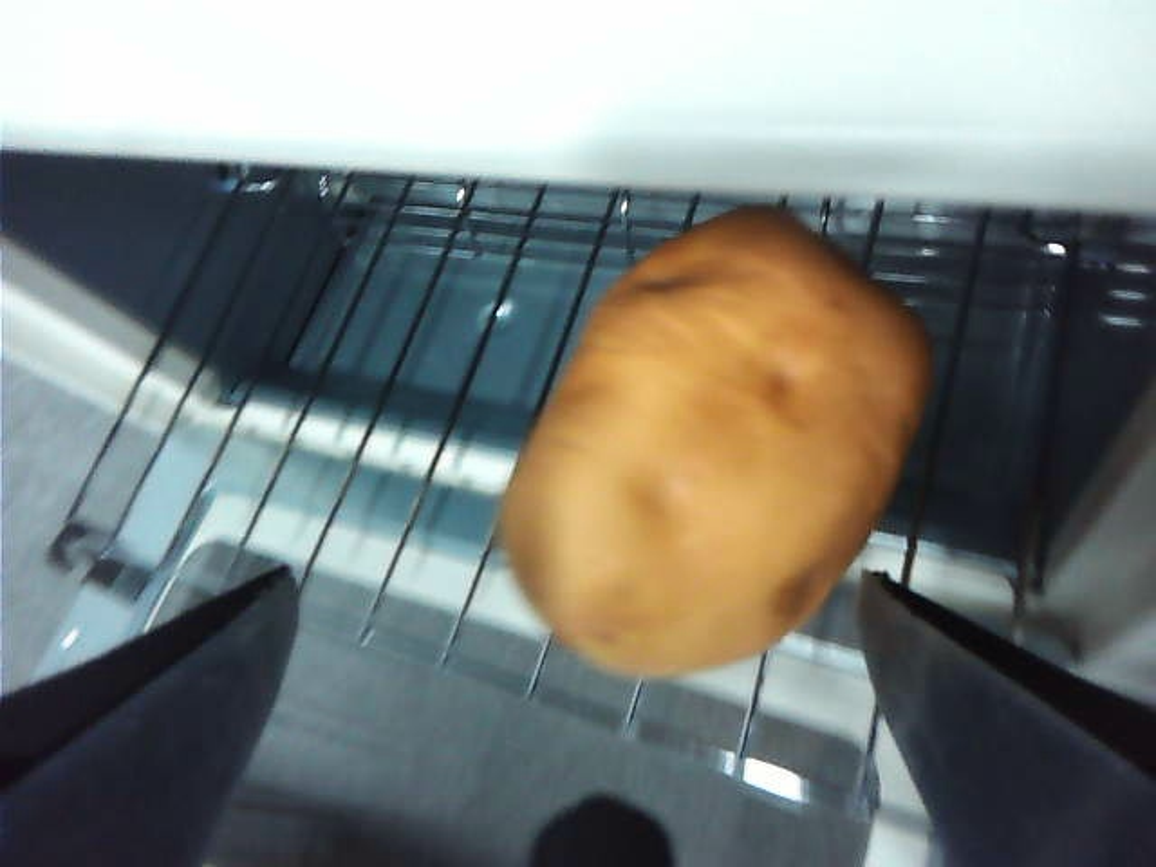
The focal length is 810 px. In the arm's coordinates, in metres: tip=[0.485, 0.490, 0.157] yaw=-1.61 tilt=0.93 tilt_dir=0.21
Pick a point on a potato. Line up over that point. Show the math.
Potato: at (717, 441)
Spot straight below the gripper: (591, 587)
Error right in the image ≈ 0.025 m
Error up in the image ≈ 0.014 m
Image right, in the arm's axes = (cos(yaw), sin(yaw)) = (cos(-1.61), sin(-1.61)) = (-0.039, -0.999)
Image up, in the arm's axes = (-sin(yaw), cos(yaw)) = (0.999, -0.039)
Move = error right * image right + error up * image up = 0.025 * (-0.039, -0.999) + 0.014 * (0.999, -0.039) = (0.013, -0.026) m
New position = tip + move = (0.485, 0.490) + (0.013, -0.026) = (0.498, 0.464) m
Distance to move = sqrt(0.013^2 + (-0.026)^2) = 0.029 m
Lined up before the move (within 0.02 m)? 0.029 >= 0.02, so no
